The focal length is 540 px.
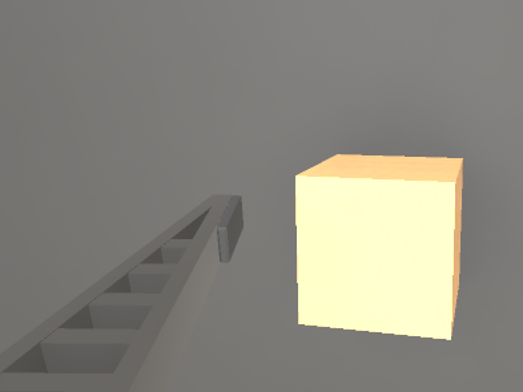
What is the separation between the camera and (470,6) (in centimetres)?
17.3

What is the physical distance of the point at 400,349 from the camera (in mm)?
209

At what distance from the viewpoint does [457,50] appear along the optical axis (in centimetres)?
17.8

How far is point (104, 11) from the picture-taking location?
229 millimetres

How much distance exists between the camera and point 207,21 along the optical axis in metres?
0.213

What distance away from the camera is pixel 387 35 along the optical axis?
0.611ft

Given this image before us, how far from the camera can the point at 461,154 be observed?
0.185m

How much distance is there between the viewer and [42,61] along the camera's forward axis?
0.807 ft
